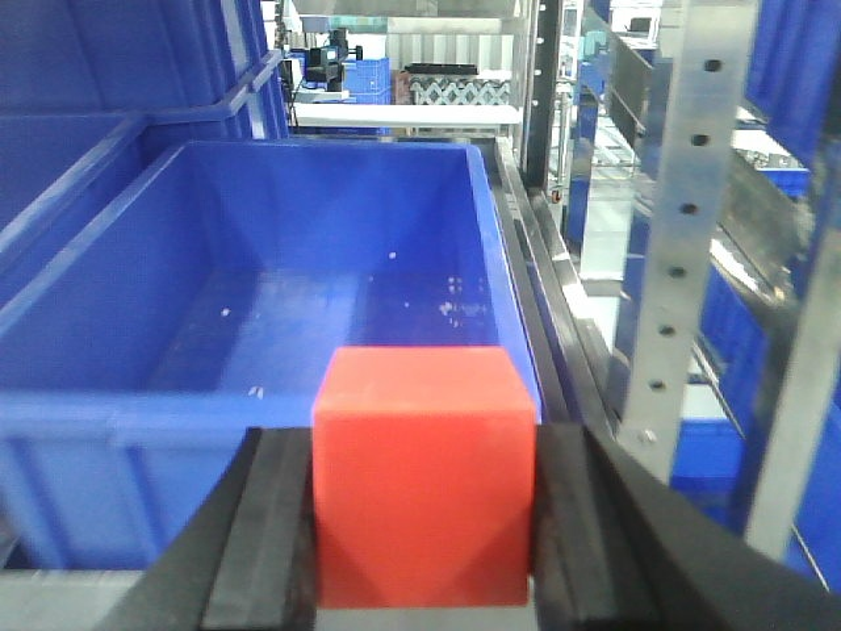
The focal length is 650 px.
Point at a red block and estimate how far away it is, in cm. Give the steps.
Location: (423, 475)
Endpoints: (313, 478), (534, 475)
Size in pixels = √((534 − 313)² + (478 − 475)²) = 221 px
Physical size ≈ 3.3 cm
Depth = focal length × physical size / size in pixels = 650 × 3.3 / 221 = 9.7 cm
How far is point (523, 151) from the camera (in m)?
1.063
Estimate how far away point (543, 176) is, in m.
1.047
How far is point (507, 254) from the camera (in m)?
0.804
